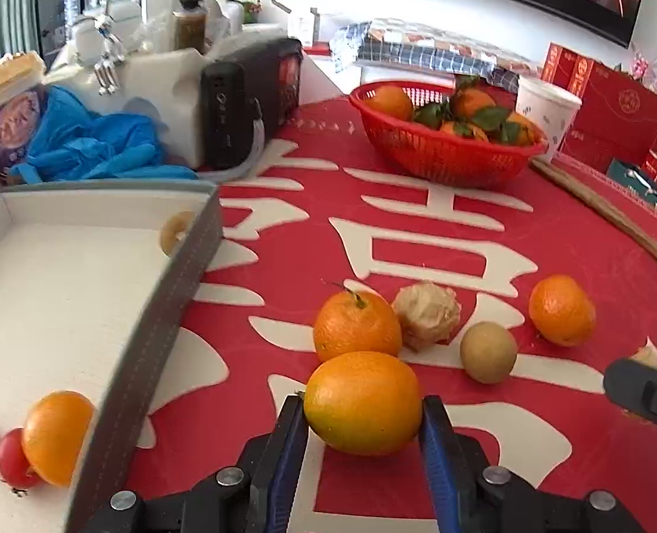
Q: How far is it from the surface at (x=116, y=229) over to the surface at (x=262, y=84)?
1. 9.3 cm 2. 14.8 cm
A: 2. 14.8 cm
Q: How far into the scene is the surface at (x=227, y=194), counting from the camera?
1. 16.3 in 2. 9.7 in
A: 2. 9.7 in
